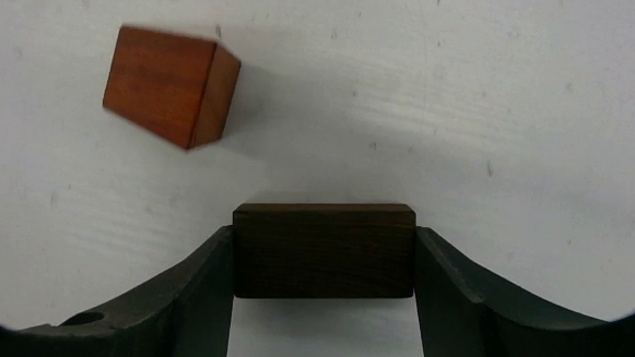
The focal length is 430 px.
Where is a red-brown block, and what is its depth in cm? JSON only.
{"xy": [173, 86], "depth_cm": 11.9}
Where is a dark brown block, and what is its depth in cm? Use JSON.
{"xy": [325, 235], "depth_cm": 13.3}
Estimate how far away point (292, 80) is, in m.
0.14
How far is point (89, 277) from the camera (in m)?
0.15
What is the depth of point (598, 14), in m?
0.14
